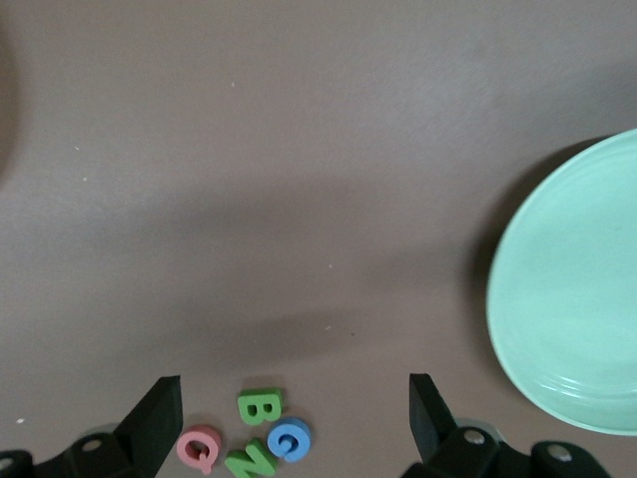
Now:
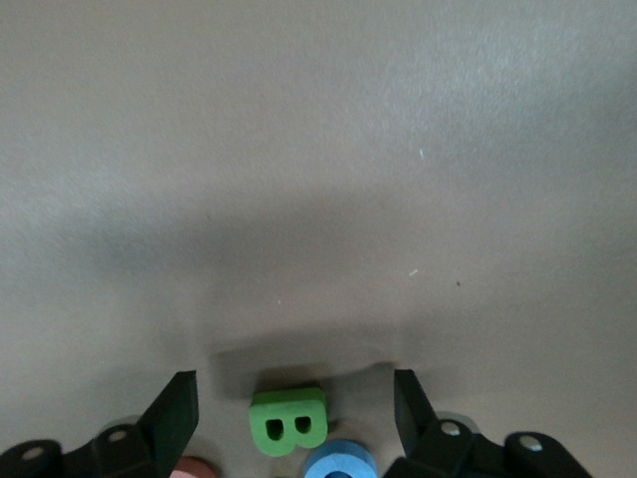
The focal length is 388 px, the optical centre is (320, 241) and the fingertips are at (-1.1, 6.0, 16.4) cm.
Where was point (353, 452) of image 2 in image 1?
[296, 424]
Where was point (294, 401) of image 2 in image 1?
[262, 394]
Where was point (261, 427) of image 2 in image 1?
[244, 409]
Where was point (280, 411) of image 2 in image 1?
[254, 400]
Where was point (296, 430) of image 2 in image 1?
[263, 411]
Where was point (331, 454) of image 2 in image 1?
[283, 424]
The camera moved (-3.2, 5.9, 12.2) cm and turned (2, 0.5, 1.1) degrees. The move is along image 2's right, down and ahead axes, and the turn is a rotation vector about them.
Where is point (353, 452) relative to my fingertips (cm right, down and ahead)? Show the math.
In image 1: (296, 424)
Lens distortion: small
Corrected for the turn = (296, 424) rotated by (-2, -0.5, -1.1) degrees = (296, 441)
Shift in x = 296 - 353 = -57 px
Pixels from centre = 296 - 320 = -24 px
Depth = (focal length · move right - pixels from centre · move ahead) / shift = (388 · (-3.2) - (-24) · 12.2) / (-57) = (-1241.6 - (-292.8)) / (-57) = -948.8 / (-57) = 16.6 cm
Right of the camera ≈ 1.4 cm
Down from the camera ≈ 9.2 cm
From the fingertips = (right, down, depth) - fingertips = (1.4, 9.2, 16.6) - (-1.1, 6.0, 16.4) = (2.5, 3.2, 0.2) cm
Between the fingers? no
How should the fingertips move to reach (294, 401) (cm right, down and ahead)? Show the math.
In image 1: (262, 394)
Lens distortion: small
Corrected for the turn = (262, 394) rotated by (-2, -0.5, -1.1) degrees = (261, 411)
Shift in x = 261 - 294 = -33 px
Pixels from centre = 261 - 320 = -59 px
Depth = (focal length · move right - pixels from centre · move ahead) / shift = (388 · (-3.2) - (-59) · 12.2) / (-33) = (-1241.6 - (-719.8)) / (-33) = -521.8 / (-33) = 15.8 cm
Right of the camera = (x - centre x) · depth / focal length = (294 - 320) · 15.8 / 388 = -1.1 cm
Down from the camera = (y - centre y) · depth / focal length = (401 - 241) · 15.8 / 388 = 6.5 cm
From the fingertips = (right, down, depth) - fingertips = (-1.1, 6.5, 15.8) - (-1.1, 6.0, 16.4) = (0.0, 0.5, -0.6) cm
Between the fingers? yes
